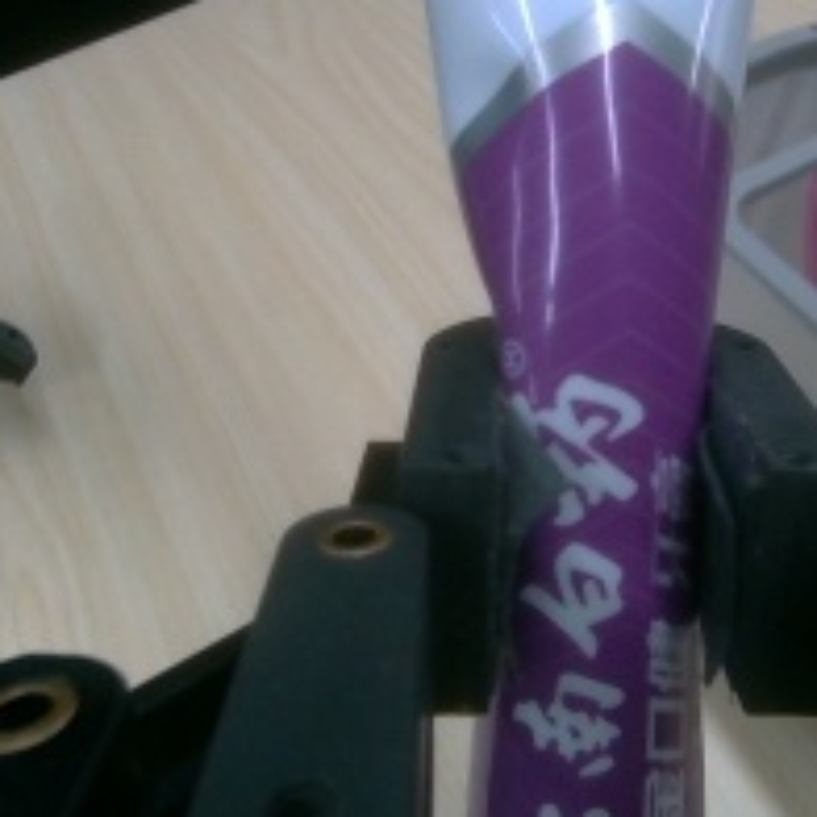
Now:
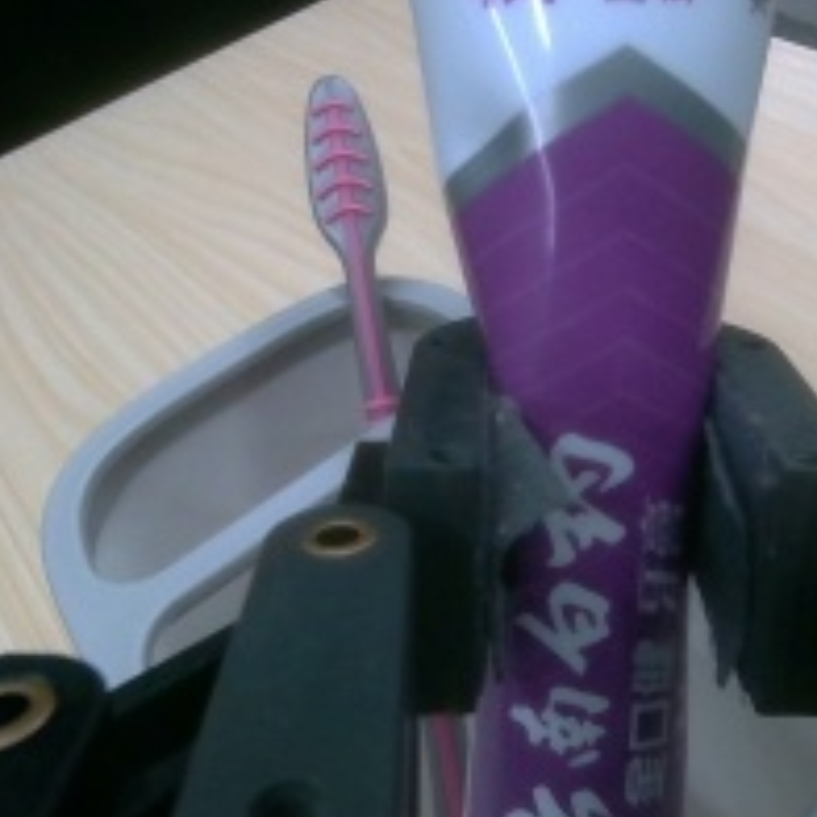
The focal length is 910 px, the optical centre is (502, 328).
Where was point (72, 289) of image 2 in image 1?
[413, 64]
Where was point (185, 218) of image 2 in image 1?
hidden
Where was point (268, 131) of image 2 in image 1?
out of view
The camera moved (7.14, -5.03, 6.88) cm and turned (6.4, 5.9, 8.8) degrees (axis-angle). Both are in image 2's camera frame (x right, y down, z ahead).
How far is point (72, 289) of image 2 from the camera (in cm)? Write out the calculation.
Same point in image 1: (413, 64)
Lens distortion: small
Corrected for the turn = (413, 64) rotated by (-6.4, -5.9, -8.8) degrees = (289, 191)
Disparity in x = 289 - 72 = 217 px
Pixels from centre = 289 - 502 = -213 px
Depth = (focal length · move right - pixels from centre · move ahead) / disparity = (910 · 7.14 - (-213) · 6.88) / 217 = (6497.4 - (-1465.44)) / 217 = 7962.84 / 217 = 36.7 cm
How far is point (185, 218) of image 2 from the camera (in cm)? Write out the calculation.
Same point in image 1: hidden, so can't triangulate
Depth by eye ≈ 38.7 cm
